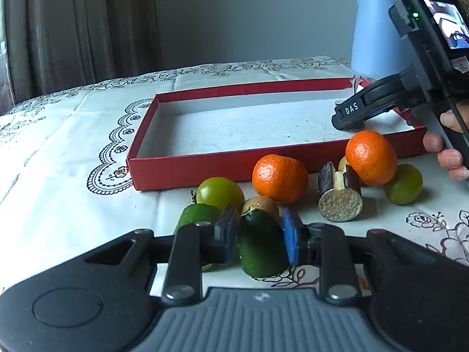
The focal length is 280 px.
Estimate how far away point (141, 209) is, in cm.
21.2
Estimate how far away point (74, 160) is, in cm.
27.8
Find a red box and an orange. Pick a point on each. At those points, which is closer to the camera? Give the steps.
Red box: at (198, 135), depth: about 32.6 cm
Orange: at (280, 178), depth: about 19.9 cm
Depths: 19.9 < 32.6
Closer: orange
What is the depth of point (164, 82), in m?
0.543
